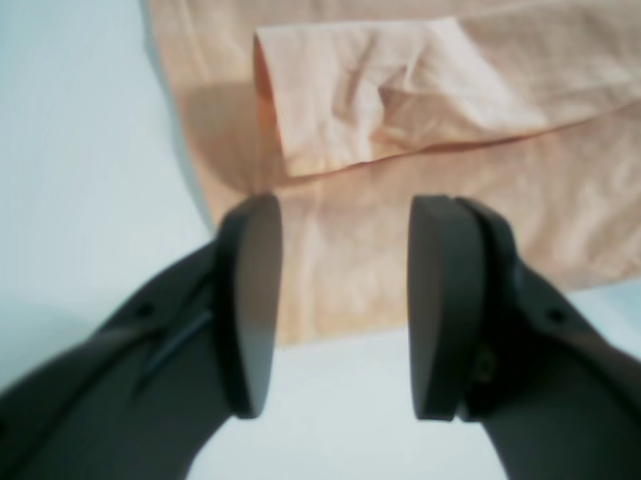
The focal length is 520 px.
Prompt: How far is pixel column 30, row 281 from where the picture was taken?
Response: about 24.7 cm

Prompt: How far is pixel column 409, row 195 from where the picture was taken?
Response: about 19.7 cm

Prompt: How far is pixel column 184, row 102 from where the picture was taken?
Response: about 24.7 cm

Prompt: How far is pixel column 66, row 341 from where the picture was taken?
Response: about 23.2 cm

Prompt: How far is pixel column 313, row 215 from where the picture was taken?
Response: about 21.2 cm

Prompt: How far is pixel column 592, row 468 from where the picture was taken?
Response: about 6.6 cm

